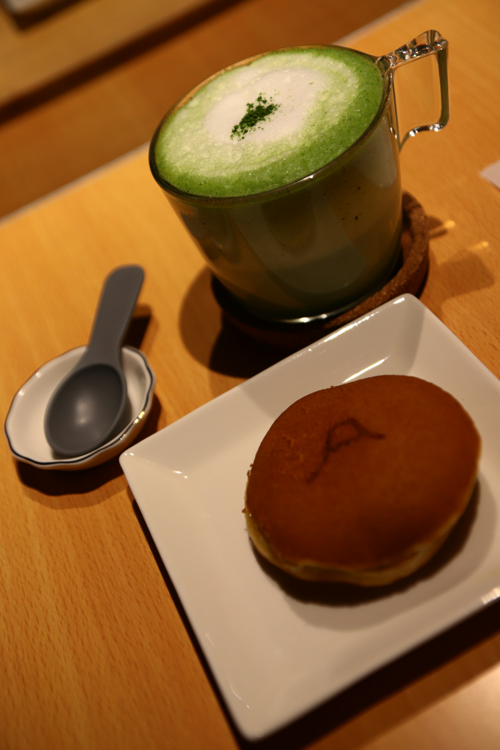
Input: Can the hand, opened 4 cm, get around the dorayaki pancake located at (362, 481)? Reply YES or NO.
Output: NO.
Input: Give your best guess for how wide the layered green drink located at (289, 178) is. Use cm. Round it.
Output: Approximately 9 cm.
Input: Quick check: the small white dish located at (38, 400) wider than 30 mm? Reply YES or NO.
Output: YES.
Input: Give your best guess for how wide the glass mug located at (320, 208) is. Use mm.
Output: I'd estimate 101 mm.
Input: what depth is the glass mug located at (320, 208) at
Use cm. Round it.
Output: Somewhere near 26 cm.
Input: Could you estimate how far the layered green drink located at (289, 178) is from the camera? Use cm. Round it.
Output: The camera is 26 cm from the layered green drink located at (289, 178).
